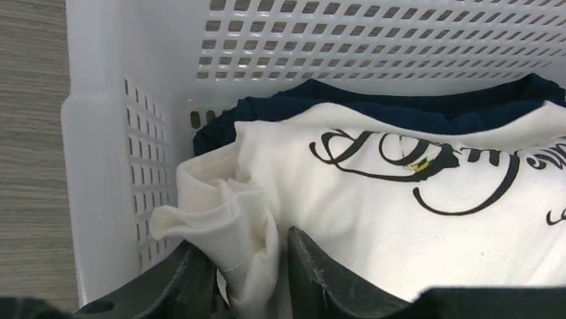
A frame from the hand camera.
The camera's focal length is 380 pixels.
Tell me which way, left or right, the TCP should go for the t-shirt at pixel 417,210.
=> right
